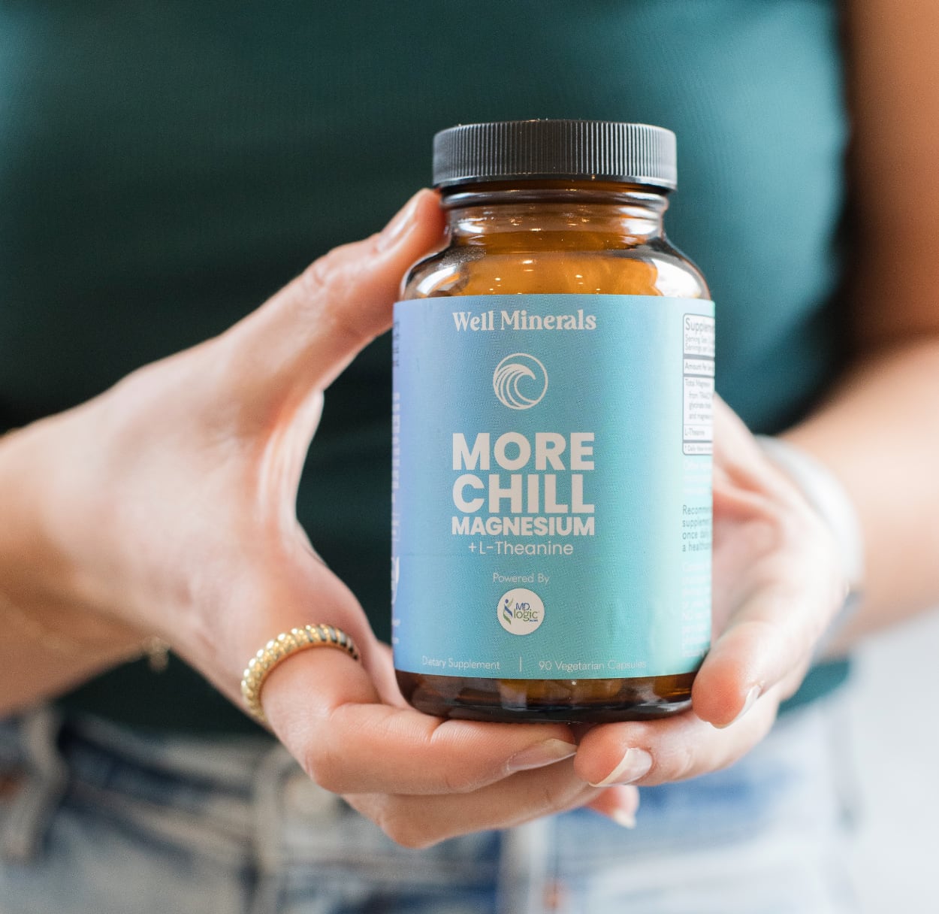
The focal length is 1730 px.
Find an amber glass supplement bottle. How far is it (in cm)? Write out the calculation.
Location: (551, 435)
Edge pixels: (547, 717), (556, 120)
Span in pixels = √((556 − 547)² + (717 − 120)²) = 597 px
True span ≈ 11.2 cm
Distance = focal length × true span ÷ span in pixels = 1730 × 11.2 ÷ 597 = 32.5 cm
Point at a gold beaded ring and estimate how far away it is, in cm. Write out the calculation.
Location: (282, 653)
Edge pixels: (241, 688), (341, 628)
Span in pixels = √((341 − 241)² + (688 − 628)²) = 117 px
True span ≈ 2.3 cm
Distance = focal length × true span ÷ span in pixels = 1730 × 2.3 ÷ 117 = 34.0 cm
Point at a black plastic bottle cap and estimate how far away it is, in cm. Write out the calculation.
Location: (556, 152)
Edge pixels: (434, 152), (674, 152)
Span in pixels = 674 − 434 = 240 px
True span ≈ 4.5 cm
Distance = focal length × true span ÷ span in pixels = 1730 × 4.5 ÷ 240 = 32.4 cm
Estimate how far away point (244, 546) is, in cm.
36.3
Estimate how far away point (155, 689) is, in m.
0.446
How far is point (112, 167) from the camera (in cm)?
41.7
